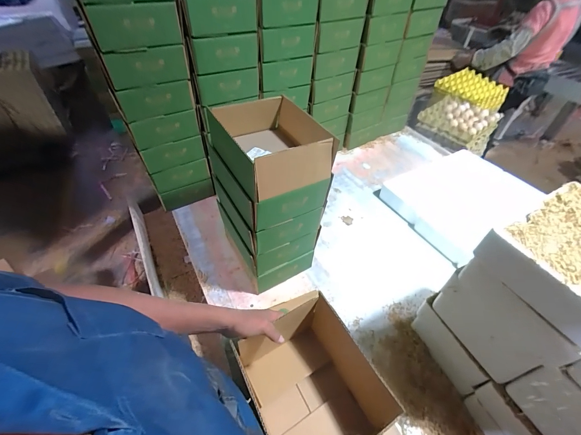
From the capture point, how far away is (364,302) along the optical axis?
0.801 metres

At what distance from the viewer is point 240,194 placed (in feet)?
1.955

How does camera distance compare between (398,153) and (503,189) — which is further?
(398,153)

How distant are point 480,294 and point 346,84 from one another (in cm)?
88.8

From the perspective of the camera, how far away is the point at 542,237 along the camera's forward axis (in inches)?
16.42

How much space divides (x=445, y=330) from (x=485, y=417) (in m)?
0.177

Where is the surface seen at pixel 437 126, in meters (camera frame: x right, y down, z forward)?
(0.715, -0.443, 1.374)

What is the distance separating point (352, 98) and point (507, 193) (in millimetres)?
675

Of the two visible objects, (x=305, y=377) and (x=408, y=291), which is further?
(x=408, y=291)

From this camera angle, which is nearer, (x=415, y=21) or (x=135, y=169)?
(x=415, y=21)

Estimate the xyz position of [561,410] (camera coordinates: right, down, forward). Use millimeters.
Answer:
(402, 286, 417)

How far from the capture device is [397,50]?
109.8 cm

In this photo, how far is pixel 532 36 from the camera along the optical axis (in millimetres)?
1605

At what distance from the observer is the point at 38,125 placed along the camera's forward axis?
2017 mm

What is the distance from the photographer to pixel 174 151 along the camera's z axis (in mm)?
852

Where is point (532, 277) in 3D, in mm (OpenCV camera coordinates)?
(343, 86, 399)

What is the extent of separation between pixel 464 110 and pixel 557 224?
3.912ft

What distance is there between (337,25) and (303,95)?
0.234 meters

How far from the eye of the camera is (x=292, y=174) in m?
0.568

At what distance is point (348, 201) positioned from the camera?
1.079 metres

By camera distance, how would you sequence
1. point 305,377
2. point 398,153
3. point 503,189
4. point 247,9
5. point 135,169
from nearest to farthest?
point 305,377
point 247,9
point 503,189
point 398,153
point 135,169

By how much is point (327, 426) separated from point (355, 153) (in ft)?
3.437

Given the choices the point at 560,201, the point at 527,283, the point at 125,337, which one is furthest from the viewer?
the point at 560,201
